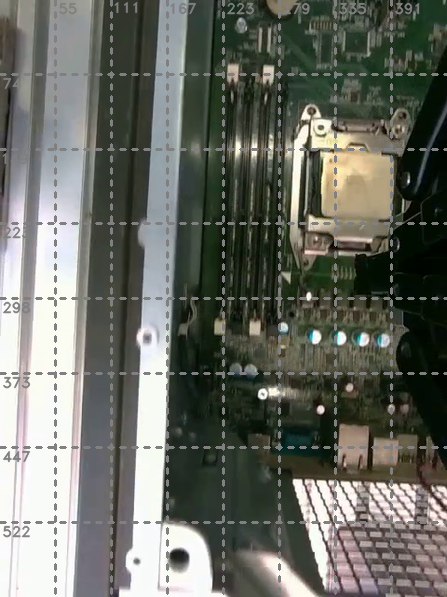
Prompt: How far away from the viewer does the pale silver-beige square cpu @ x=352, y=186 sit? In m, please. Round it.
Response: Roughly 0.22 m.

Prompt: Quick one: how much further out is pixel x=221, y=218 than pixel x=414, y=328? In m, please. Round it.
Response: The gap is 0.12 m.

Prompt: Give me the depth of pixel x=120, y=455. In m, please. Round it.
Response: I'd estimate 0.08 m.

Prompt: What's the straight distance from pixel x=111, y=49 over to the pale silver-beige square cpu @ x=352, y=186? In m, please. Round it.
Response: Close to 0.17 m.

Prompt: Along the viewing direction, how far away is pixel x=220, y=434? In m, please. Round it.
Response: 0.18 m.

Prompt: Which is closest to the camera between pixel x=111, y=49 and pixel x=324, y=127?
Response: The nearer one is pixel x=111, y=49.

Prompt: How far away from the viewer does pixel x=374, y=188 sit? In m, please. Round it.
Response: 0.22 m from the camera.

